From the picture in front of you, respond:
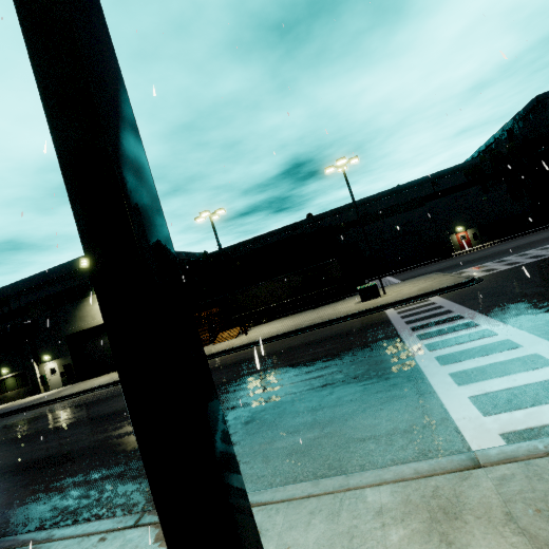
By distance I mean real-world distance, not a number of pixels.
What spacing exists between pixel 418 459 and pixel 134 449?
777cm

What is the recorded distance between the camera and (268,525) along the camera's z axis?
434 centimetres

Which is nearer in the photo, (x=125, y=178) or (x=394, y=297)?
(x=125, y=178)

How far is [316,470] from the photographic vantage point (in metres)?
5.68

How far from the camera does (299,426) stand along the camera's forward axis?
7.59 m

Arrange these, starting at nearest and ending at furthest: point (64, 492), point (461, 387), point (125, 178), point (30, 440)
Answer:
point (125, 178)
point (461, 387)
point (64, 492)
point (30, 440)

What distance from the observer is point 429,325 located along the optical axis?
12.6 meters

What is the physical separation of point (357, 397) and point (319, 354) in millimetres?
5545

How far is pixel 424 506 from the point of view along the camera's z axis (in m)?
3.81

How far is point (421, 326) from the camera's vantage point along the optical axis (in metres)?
12.8

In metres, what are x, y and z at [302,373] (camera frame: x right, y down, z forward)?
(0.98, 3.39, 11.70)

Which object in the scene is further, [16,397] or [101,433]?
[16,397]

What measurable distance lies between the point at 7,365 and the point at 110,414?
2702 cm

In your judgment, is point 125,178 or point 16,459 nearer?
point 125,178

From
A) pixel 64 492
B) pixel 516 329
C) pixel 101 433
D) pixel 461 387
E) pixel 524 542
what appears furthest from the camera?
pixel 101 433

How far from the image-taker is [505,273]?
59.9ft

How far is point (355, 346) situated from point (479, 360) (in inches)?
212

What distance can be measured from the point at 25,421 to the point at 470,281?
26.7 meters

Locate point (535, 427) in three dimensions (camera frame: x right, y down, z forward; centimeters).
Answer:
(382, 223, 494)

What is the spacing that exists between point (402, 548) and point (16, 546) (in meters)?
6.33

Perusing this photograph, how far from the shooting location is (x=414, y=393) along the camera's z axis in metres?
7.34

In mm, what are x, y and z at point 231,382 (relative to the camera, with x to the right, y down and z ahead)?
(-1678, 4306, 13605)

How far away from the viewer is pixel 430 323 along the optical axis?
1282 centimetres
